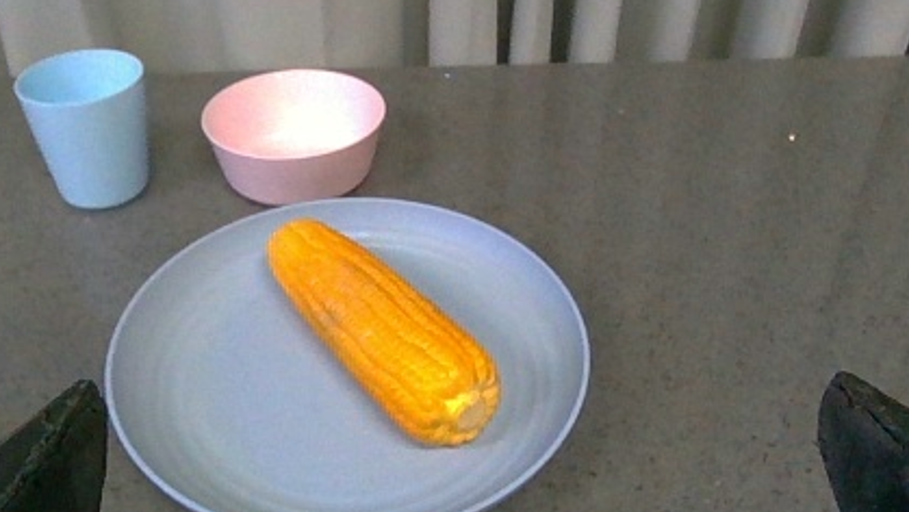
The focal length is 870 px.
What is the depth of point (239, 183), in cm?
55.7
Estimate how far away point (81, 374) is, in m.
0.431
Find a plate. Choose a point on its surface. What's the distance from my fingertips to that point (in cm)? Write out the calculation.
Where the fingertips would meet: pixel (456, 401), depth ≈ 10.0 cm
Plate: pixel (237, 413), depth ≈ 40.0 cm
Ahead = object depth - fingertip depth = 40.0 - 10.0 = 30.0 cm
Right of the fingertips ≈ -7.8 cm
Down from the fingertips ≈ 7.3 cm
Total distance = √(ahead² + right² + down²) = √(30.0² + (-7.8)² + 7.3²) = 31.8 cm
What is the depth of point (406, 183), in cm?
57.6
